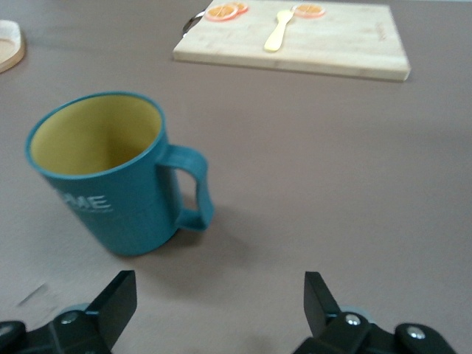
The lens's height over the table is 8 inches.
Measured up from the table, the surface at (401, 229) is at 0 inches.
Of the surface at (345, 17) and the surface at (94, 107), the surface at (345, 17) is lower.
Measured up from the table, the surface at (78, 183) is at 4 inches.
